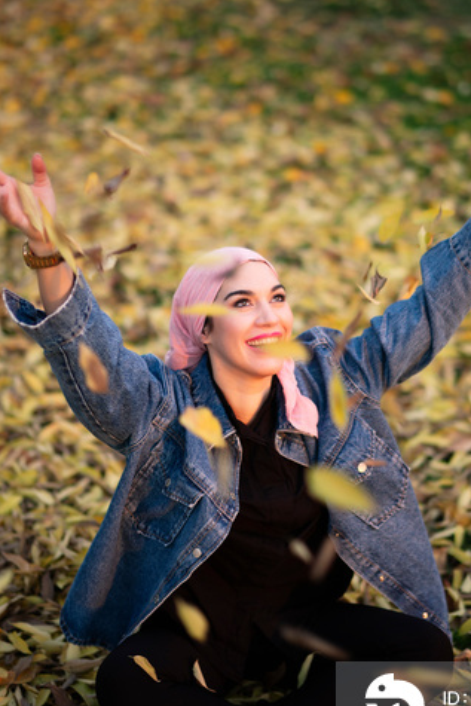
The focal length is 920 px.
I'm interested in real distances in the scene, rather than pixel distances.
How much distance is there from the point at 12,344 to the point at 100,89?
11.6 feet

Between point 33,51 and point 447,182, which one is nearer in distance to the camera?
point 447,182

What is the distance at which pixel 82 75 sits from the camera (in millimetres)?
7726

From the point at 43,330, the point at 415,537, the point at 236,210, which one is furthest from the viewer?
the point at 236,210

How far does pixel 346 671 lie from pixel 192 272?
1.11 meters

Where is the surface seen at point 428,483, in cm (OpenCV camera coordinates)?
(77, 52, 367)

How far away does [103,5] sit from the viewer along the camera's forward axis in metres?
8.92

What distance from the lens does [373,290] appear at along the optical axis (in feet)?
6.94

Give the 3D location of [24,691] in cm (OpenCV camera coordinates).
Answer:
(-60, 97, 272)

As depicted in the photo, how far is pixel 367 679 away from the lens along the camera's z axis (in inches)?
95.0

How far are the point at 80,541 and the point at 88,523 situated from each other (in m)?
0.11

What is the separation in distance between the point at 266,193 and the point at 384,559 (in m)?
4.08

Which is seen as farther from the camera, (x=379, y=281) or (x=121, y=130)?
(x=121, y=130)

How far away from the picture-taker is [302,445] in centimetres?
235

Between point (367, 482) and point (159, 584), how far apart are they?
0.59 meters

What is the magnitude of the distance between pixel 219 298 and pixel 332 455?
494mm

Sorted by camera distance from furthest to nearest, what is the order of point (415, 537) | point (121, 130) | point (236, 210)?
point (121, 130), point (236, 210), point (415, 537)

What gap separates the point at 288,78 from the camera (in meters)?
7.61

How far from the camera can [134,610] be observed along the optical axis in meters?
2.48

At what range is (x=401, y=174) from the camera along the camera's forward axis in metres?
6.38

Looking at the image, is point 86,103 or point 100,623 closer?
point 100,623

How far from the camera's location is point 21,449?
3.87m

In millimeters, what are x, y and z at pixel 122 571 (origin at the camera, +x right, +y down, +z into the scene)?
(-301, 582, 2500)
